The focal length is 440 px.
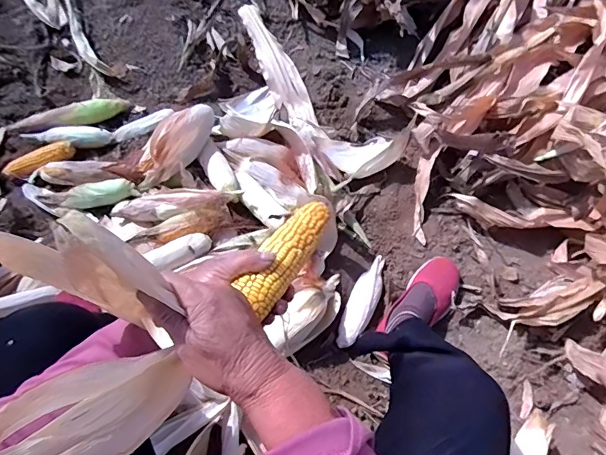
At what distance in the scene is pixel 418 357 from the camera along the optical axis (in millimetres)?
591

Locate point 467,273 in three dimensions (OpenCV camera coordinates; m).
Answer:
(0.359, 0.100, 0.959)

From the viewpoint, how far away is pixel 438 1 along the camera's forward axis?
1.274 m

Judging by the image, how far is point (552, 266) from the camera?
97.3 centimetres

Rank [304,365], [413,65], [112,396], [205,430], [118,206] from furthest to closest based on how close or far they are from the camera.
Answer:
[413,65]
[118,206]
[304,365]
[205,430]
[112,396]

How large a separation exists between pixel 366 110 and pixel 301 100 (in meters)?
0.197

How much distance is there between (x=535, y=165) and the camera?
934 millimetres

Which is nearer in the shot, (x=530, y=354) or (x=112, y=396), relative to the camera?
(x=112, y=396)

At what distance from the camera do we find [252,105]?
3.874 ft

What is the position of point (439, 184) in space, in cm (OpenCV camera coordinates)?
(32.0, -10.1, 102.7)

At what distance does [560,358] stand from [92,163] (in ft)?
3.531

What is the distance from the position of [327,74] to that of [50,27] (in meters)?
0.804

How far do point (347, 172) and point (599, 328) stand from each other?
2.083 feet

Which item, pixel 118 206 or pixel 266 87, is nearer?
pixel 118 206

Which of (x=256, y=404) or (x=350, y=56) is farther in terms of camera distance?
(x=350, y=56)

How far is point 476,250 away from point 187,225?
0.616 meters

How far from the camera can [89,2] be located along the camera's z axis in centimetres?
134.1

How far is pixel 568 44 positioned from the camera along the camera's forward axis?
3.967 feet

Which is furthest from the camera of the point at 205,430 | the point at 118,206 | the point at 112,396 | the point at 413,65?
the point at 413,65

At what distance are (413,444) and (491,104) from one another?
0.842 meters

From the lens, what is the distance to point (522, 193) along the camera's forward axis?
1.041 metres

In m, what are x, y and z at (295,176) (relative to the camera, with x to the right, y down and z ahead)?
(-0.018, -0.123, 1.062)

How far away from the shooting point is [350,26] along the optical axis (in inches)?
48.31
